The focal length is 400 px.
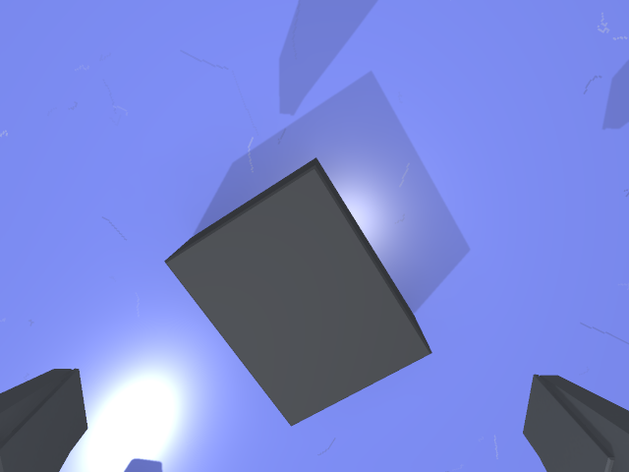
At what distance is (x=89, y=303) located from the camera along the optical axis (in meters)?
0.174

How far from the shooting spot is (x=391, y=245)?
6.46 inches

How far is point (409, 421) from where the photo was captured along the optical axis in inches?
7.37

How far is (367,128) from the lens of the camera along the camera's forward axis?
0.152m

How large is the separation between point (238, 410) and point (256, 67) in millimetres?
150

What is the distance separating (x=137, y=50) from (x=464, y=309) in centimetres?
16.4

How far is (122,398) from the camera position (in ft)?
0.612

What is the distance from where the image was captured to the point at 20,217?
164 millimetres

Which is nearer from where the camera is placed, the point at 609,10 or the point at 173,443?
the point at 609,10

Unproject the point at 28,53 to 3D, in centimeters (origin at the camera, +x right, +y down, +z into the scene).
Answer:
(-10.5, -6.7, 14.7)

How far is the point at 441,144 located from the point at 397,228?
0.120 ft

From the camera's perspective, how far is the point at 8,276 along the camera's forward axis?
0.171 m

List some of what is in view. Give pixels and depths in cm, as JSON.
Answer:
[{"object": "box", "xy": [300, 295], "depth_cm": 13.7}]

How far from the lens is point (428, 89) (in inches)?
5.81

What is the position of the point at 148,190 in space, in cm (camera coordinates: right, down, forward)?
(-6.6, -1.8, 16.0)

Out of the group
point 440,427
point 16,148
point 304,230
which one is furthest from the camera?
point 440,427

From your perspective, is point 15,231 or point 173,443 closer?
point 15,231

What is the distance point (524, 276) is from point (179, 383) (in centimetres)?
15.9
